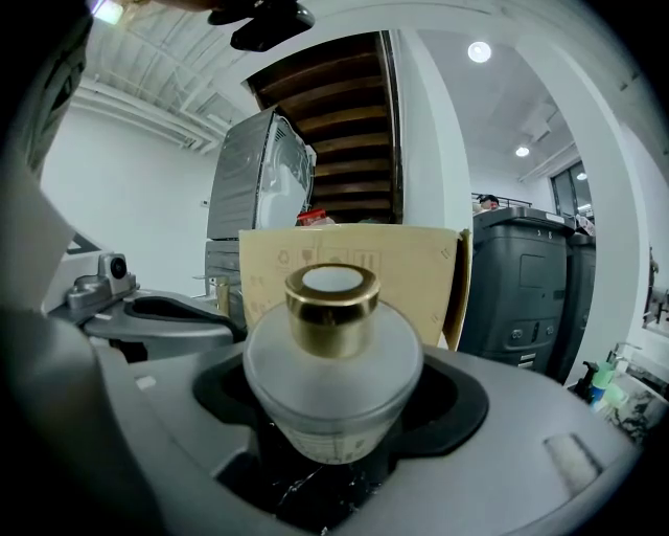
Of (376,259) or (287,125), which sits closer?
(376,259)

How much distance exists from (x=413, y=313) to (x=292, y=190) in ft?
3.03

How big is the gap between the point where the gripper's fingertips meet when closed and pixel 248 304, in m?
0.39

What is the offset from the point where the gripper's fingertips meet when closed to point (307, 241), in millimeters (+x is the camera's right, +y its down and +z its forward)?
(-52, -102, 205)

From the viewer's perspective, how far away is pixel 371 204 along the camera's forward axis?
6.465ft

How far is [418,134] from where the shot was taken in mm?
687

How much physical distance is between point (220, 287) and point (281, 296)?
19.2 centimetres

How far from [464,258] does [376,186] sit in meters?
1.78

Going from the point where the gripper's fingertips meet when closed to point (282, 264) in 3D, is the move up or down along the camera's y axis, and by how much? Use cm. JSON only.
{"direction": "up", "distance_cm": 5.6}

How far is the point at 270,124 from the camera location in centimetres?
68.4

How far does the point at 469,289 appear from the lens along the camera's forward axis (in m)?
0.59

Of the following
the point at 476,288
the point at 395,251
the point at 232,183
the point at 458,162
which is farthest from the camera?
the point at 232,183

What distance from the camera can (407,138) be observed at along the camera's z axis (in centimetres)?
121.5

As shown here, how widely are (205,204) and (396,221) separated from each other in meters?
2.90

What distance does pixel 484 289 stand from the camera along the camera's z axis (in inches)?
20.00

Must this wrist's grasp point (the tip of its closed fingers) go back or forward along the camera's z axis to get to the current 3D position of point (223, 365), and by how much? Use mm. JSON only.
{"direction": "back", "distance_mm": 47}

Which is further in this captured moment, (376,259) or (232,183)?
(232,183)

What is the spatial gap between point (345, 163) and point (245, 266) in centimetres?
173.1

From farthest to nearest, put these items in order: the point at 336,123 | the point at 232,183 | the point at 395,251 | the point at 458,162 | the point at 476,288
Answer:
the point at 336,123, the point at 232,183, the point at 476,288, the point at 458,162, the point at 395,251

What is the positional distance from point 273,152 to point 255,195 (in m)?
0.28

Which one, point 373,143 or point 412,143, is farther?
point 373,143

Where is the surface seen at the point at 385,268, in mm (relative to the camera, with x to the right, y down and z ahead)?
(86, 5, 277)

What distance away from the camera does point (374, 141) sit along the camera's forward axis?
129.4 cm

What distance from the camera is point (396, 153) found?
4.705ft

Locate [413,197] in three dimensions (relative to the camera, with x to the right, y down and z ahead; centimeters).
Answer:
(58.7, -52.6, 109.6)

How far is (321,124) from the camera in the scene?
1.24 metres

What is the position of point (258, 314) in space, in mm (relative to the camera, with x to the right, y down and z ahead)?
(-212, 132, 394)
